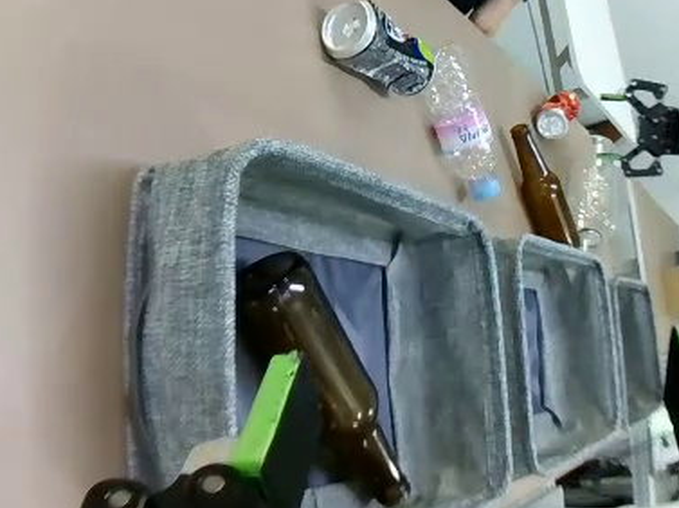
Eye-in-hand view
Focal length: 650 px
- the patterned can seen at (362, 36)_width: 0.051 meters
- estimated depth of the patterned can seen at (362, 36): 0.500 meters
